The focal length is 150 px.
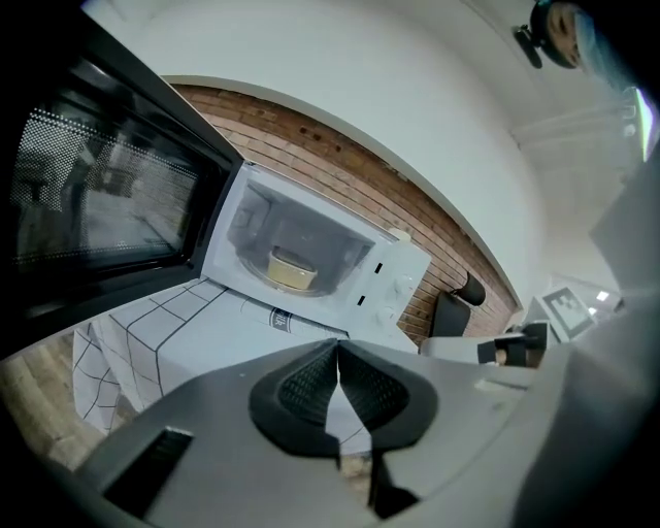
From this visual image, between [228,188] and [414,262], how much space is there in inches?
14.40

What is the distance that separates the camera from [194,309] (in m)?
0.190

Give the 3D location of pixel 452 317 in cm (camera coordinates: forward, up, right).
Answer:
(84.1, -34.8, 78.4)

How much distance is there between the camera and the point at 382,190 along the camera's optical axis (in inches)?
28.82

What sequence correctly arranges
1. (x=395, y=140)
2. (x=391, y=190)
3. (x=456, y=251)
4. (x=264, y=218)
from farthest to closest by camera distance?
1. (x=456, y=251)
2. (x=391, y=190)
3. (x=395, y=140)
4. (x=264, y=218)

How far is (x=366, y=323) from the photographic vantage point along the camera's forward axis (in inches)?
11.90

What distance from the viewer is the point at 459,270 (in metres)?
0.947

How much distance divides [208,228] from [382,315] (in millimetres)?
353

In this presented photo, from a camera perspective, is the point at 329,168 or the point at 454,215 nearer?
the point at 329,168

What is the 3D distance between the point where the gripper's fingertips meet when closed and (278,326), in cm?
20.4

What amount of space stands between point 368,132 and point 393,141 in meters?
0.120

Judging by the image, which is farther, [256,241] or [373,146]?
[373,146]

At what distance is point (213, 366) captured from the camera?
5.33 inches

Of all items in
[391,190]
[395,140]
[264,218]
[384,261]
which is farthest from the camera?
[391,190]

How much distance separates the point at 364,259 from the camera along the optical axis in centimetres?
32.4

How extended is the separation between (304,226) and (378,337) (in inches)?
15.98

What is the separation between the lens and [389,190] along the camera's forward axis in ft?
2.424

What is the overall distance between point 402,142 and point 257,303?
0.836 metres

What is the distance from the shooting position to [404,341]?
45.9cm

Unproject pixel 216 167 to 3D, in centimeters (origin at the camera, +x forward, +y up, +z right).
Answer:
(17.2, 13.9, -16.6)

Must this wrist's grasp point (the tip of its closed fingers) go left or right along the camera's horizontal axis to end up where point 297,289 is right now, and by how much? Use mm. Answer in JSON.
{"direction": "left", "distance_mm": 85}

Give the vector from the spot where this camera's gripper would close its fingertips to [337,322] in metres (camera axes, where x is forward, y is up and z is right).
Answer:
(0.216, -0.074, 0.004)

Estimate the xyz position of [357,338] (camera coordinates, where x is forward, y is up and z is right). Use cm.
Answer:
(30.7, -15.8, 5.3)

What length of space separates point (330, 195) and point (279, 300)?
1.862ft

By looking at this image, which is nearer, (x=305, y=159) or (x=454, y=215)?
(x=305, y=159)

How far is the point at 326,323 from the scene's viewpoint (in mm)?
323

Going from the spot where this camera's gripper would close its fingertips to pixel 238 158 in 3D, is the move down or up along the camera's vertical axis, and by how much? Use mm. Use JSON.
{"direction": "up", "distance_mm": 223}
